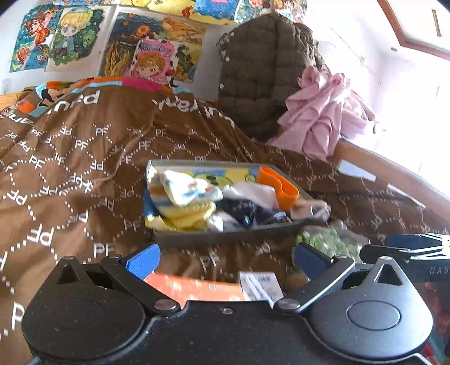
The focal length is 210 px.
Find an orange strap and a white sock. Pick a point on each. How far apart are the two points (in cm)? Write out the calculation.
Orange strap: at (277, 185), depth ≈ 40.0 cm
White sock: at (253, 192), depth ≈ 38.0 cm
Difference across the image ≈ 5.1 cm
Depth difference = 40.0 - 38.0 = 2.0 cm
Total distance = sqrt(difference across the image^2 + depth difference^2) = sqrt(5.1^2 + 2.0^2) = 5.5 cm
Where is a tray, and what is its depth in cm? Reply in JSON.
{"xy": [197, 239], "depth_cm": 30.5}
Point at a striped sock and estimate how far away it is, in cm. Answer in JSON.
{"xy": [188, 189], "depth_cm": 34.6}
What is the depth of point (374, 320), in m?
0.04
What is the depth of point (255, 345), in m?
0.04
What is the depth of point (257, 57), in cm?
79.0
